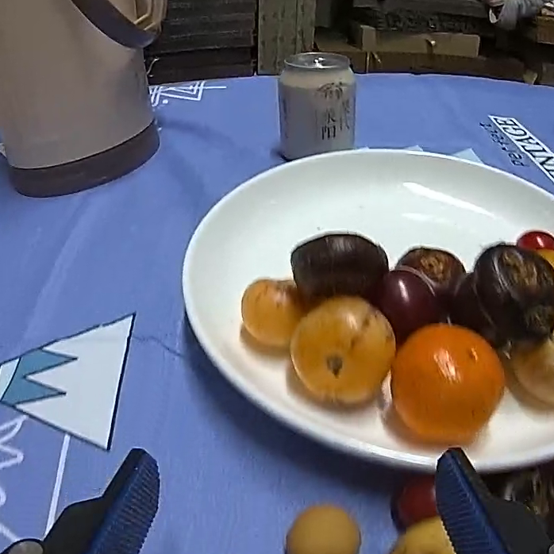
If the dark fruit at column 333, row 264 is nudged a bit to the left in the camera view, does the horizontal gap between it and the tall beige flask shrink?
Yes
Pushing it toward the image centre, which direction does the tall beige flask go: left or right?
Right
Turn the image upside down: which of the tall beige flask or the dark fruit at column 333, row 264 would now appear higher?
The dark fruit
With view-space z negative in front of the camera, would the tall beige flask or the dark fruit at column 333, row 264 have a z of smaller magnitude? Answer the tall beige flask or the dark fruit at column 333, row 264.
The dark fruit
